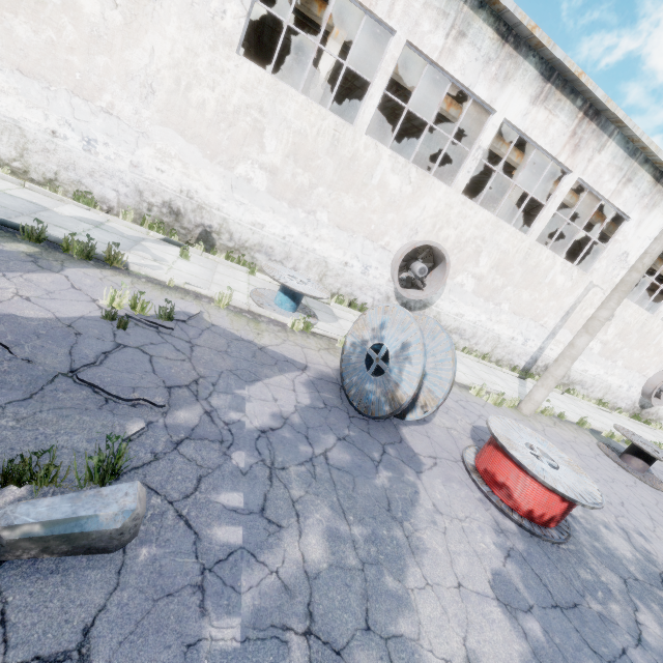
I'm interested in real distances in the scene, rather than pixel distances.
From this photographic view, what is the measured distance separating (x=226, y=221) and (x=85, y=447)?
28.9 ft

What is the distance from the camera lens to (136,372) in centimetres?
445

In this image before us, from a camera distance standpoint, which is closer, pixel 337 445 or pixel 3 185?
pixel 337 445

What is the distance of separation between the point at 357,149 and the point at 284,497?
1030 centimetres

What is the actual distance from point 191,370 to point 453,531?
4.41 meters

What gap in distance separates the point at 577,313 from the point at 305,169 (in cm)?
1410

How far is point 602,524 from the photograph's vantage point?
6.64 m

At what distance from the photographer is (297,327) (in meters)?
8.30

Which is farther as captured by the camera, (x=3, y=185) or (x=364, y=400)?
(x=3, y=185)

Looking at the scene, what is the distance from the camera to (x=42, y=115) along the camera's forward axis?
8586 millimetres

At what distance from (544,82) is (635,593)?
13634 millimetres

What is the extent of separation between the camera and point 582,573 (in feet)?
16.4

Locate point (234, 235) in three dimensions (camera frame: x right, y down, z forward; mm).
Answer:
(-3175, -3141, 10867)

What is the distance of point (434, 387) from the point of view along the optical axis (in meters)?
5.90

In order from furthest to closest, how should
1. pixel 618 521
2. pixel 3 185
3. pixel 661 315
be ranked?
pixel 661 315, pixel 3 185, pixel 618 521

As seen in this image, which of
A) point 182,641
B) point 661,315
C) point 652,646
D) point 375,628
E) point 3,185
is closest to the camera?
point 182,641

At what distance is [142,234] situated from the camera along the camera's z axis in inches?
375

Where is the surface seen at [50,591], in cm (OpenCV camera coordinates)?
(-192, 177, 226)

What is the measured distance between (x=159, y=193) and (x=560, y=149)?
542 inches

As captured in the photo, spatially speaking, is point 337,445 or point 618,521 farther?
point 618,521

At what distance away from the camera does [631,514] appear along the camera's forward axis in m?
7.72

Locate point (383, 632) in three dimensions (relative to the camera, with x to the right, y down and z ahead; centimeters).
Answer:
(47, 271, 299)

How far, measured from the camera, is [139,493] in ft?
8.70
